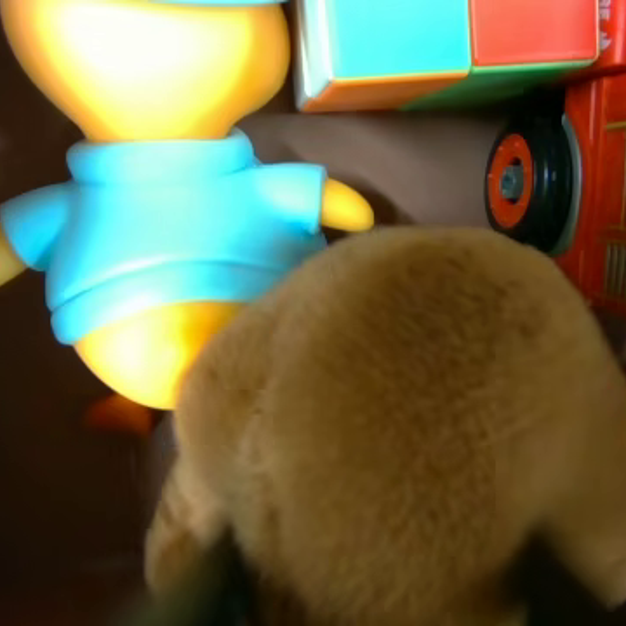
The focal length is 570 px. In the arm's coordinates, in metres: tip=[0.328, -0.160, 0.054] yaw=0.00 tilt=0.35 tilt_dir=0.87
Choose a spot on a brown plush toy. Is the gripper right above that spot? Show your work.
Brown plush toy: at (416, 433)
Spot straight below the gripper: (380, 514)
Gap right in the picture ≈ 0.001 m
Gap up in the picture ≈ 0.023 m
Picture right, in the arm's axes = (cos(yaw), sin(yaw)) = (cos(0.00), sin(0.00)) = (1.000, 0.000)
Picture up, in the arm's axes = (-sin(yaw), cos(yaw)) = (0.000, 1.000)
Move = gap right × picture right + gap up × picture up = 0.001 × (1.000, 0.000) + 0.023 × (0.000, 1.000) = (0.001, 0.023) m
Target = tip + move = (0.328, -0.160) + (0.001, 0.023) = (0.329, -0.137) m
Length of the move = √(0.001² + 0.023²) = 0.023 m
Lined up (within 0.02 m)? 0.023 ≥ 0.02, so no
